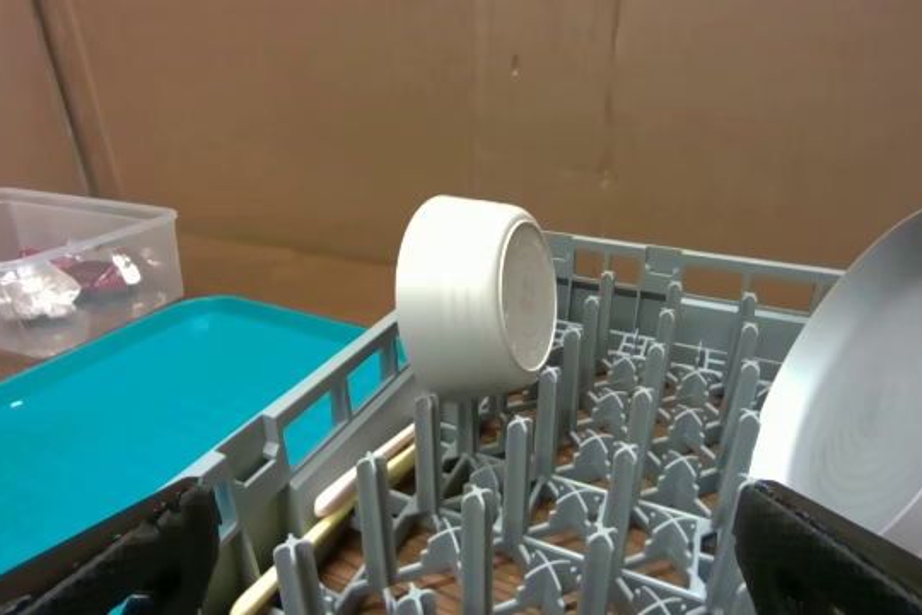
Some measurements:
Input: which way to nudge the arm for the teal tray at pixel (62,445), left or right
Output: Left.
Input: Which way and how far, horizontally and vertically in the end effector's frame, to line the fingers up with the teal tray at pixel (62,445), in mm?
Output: 296 millimeters left, 182 millimeters down.
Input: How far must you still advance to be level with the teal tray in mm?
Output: 240 millimeters.
